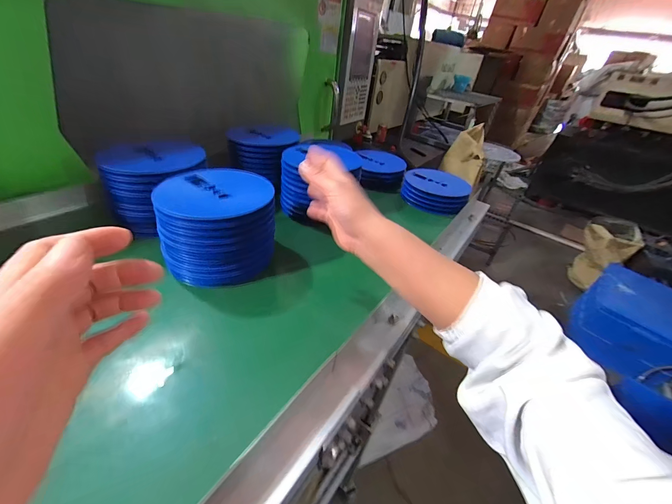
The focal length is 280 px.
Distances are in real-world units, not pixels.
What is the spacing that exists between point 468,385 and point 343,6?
4.255 ft

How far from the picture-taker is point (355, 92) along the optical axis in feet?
4.468

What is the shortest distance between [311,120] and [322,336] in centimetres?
97.6

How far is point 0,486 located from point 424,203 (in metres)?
0.764

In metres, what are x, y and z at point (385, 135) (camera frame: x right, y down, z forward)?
(0.352, -0.820, 2.017)

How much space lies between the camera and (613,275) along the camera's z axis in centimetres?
200.0

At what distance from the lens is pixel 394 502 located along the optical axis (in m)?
1.195

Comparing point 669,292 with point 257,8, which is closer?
point 257,8

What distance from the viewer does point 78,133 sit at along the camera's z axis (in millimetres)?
697

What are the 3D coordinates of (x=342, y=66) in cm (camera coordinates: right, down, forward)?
(2.7, -76.8, 118.5)

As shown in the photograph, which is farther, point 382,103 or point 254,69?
point 382,103

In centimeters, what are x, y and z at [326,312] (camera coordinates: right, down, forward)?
(-1.6, 10.7, 49.7)

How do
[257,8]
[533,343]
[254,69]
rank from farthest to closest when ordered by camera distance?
[254,69], [257,8], [533,343]

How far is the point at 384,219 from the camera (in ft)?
1.041

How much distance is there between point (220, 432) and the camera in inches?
16.62

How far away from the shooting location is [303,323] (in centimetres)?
49.8

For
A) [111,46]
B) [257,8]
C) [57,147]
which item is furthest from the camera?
[257,8]

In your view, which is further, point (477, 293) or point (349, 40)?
point (349, 40)

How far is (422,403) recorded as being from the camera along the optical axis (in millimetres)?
1490

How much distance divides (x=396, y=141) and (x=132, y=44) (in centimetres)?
168.9

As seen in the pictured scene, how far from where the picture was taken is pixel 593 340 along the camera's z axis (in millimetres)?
1892

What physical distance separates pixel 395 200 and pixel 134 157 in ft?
1.860

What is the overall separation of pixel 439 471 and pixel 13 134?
1682 millimetres
